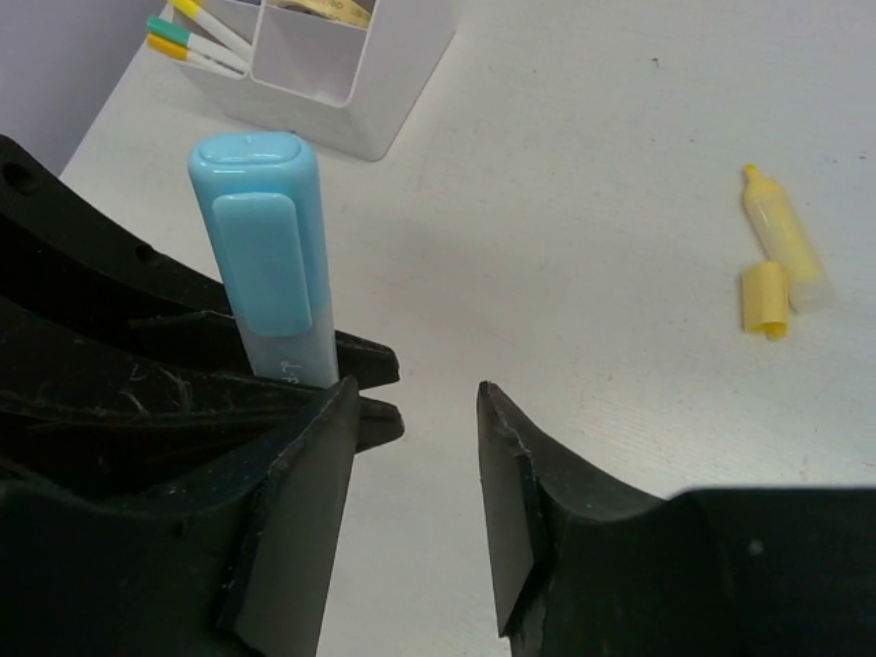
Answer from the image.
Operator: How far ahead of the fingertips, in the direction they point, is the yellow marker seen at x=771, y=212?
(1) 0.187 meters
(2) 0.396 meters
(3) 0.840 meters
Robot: 1
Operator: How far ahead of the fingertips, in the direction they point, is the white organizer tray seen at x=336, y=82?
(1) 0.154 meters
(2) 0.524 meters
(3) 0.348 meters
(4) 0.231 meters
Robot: 3
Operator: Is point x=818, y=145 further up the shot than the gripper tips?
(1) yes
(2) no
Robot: 1
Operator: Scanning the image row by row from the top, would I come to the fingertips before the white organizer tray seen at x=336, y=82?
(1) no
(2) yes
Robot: 1
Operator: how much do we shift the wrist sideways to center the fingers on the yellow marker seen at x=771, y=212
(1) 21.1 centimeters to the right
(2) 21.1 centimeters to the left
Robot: 1
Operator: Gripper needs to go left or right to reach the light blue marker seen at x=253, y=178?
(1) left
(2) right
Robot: 1
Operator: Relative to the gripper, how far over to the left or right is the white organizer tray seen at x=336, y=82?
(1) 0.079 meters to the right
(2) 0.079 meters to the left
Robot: 2
